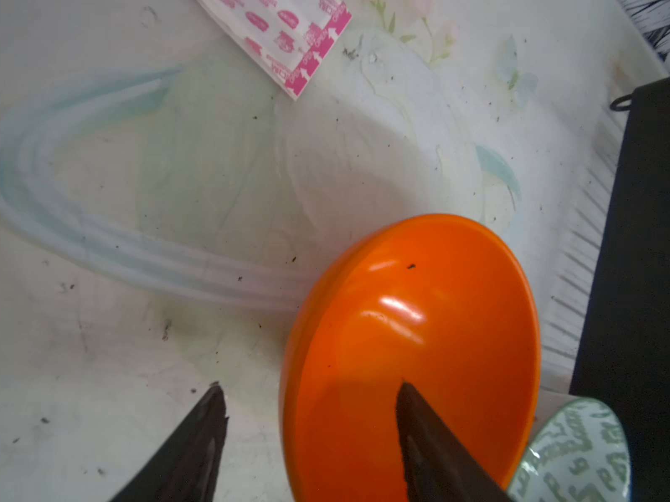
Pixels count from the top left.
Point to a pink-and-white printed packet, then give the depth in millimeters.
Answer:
(290, 39), 125 millimetres
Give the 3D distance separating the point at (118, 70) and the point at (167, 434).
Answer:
It comes to 134 millimetres.
